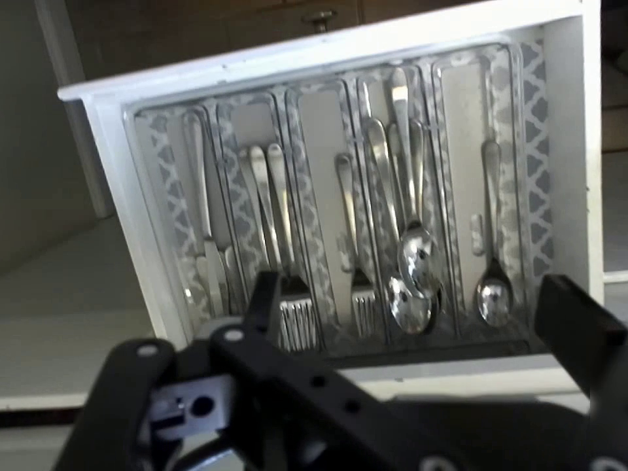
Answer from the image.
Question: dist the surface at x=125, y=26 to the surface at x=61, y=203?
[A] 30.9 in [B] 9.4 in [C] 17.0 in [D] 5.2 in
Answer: [C] 17.0 in

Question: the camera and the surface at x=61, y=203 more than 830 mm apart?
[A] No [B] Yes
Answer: [B] Yes

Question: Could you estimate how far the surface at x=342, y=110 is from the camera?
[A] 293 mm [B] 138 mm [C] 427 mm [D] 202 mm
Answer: [C] 427 mm

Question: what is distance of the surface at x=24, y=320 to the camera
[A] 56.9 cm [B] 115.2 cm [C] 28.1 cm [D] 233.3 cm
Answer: [A] 56.9 cm

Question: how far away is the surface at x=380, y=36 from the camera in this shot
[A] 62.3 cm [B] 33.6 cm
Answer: [B] 33.6 cm

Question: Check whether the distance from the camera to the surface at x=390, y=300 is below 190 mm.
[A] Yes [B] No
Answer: [B] No

